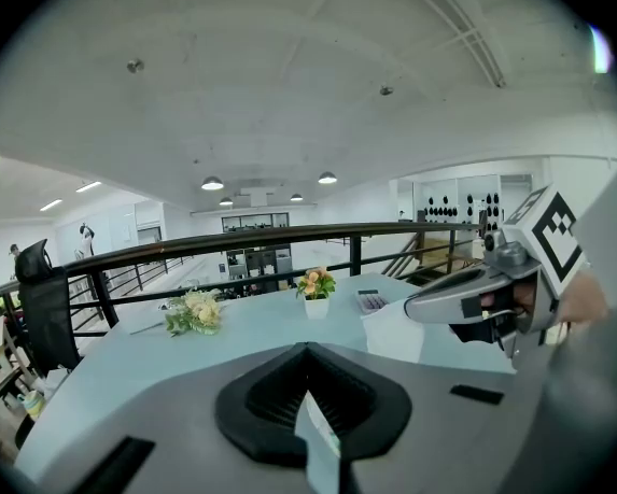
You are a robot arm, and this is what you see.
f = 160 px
* **distance from camera to the surface at (339, 302) (feet):** 2
* **distance from camera to the surface at (417, 184) (feet):** 15
* **distance from camera to the surface at (318, 127) (feet):** 11
* **distance from camera to the surface at (237, 164) (feet):** 14
